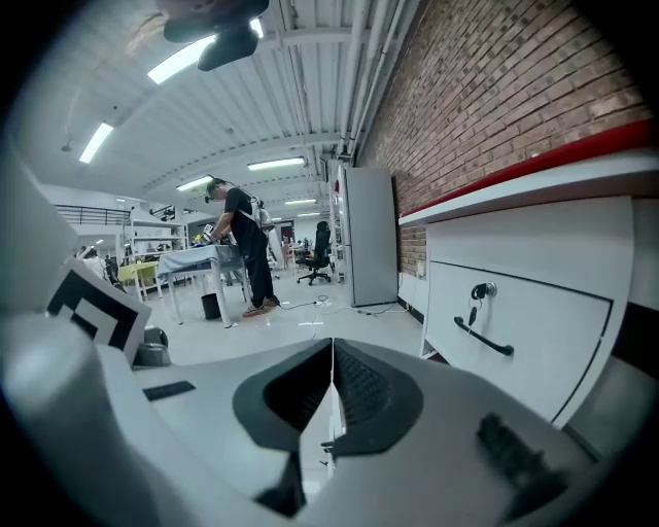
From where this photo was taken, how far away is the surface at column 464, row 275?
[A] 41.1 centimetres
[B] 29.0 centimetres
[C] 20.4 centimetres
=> C
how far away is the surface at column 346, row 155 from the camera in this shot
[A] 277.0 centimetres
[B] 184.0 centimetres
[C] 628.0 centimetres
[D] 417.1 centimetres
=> A
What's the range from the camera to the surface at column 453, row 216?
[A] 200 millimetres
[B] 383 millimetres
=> A
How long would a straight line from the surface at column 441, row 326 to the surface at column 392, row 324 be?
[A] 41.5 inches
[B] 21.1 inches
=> A
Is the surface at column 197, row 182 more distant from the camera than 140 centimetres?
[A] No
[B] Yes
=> B
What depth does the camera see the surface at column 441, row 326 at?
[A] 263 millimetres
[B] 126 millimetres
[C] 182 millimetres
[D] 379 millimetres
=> A
